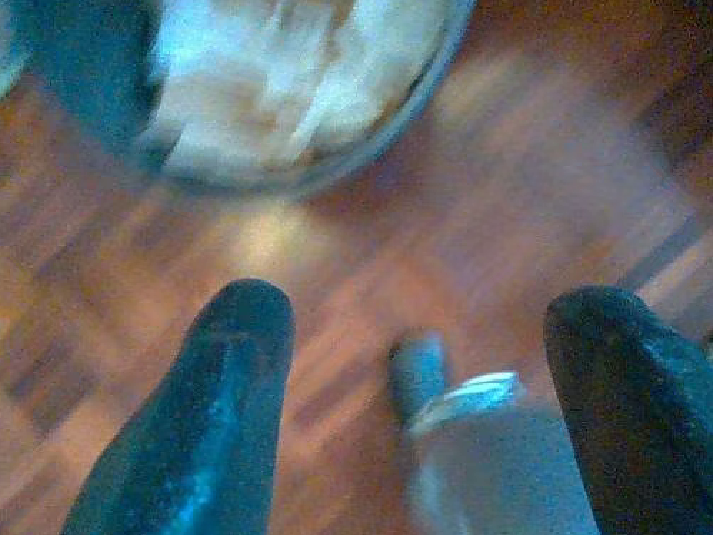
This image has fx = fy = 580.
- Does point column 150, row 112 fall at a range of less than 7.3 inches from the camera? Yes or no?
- no
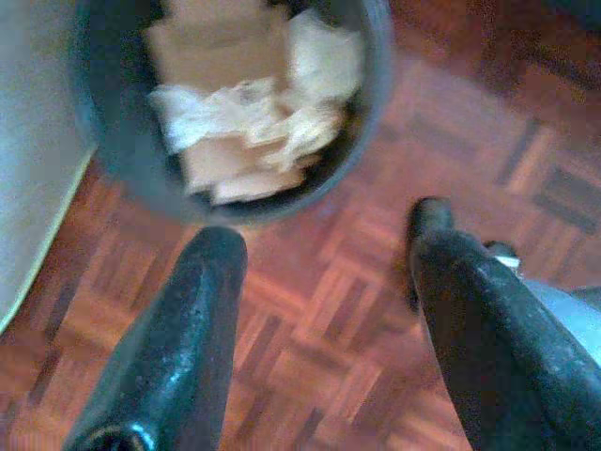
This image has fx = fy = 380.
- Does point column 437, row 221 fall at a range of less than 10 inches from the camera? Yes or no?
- no
